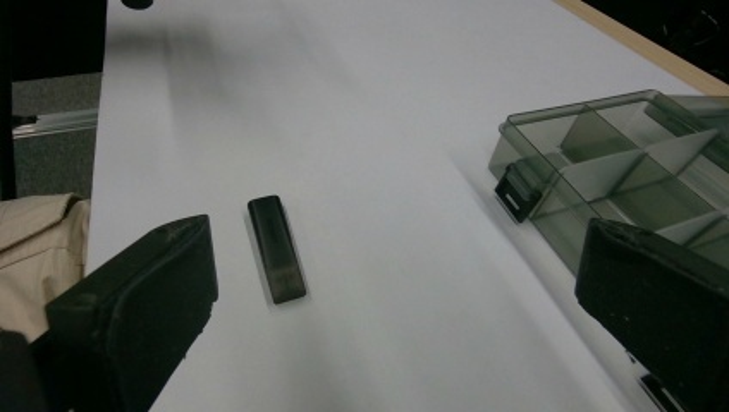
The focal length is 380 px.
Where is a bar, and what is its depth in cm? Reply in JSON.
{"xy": [277, 249], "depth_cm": 19.1}
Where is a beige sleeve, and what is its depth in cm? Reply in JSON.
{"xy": [35, 249], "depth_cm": 25.3}
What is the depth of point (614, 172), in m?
0.218
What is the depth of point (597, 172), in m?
0.210
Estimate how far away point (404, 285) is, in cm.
19.2
